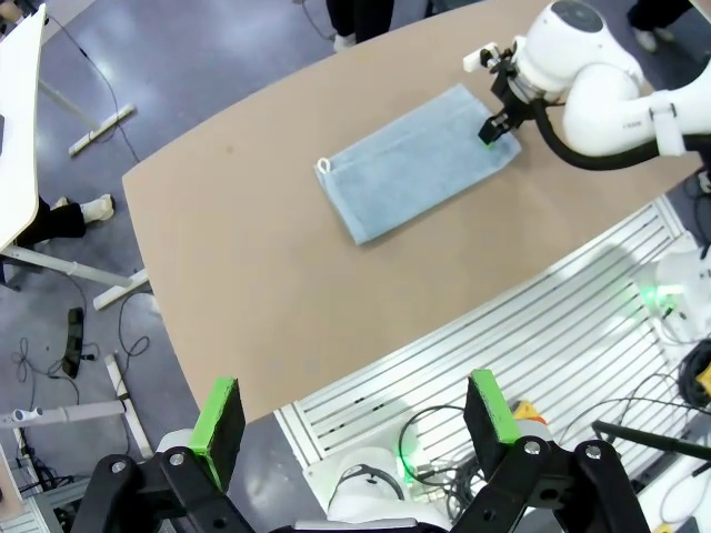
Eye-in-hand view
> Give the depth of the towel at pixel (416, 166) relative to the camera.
28.1 in
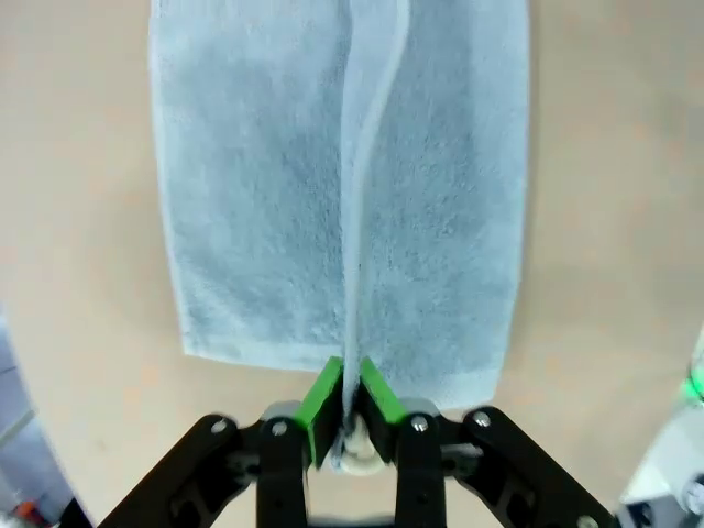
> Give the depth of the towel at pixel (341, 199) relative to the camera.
8.0 in
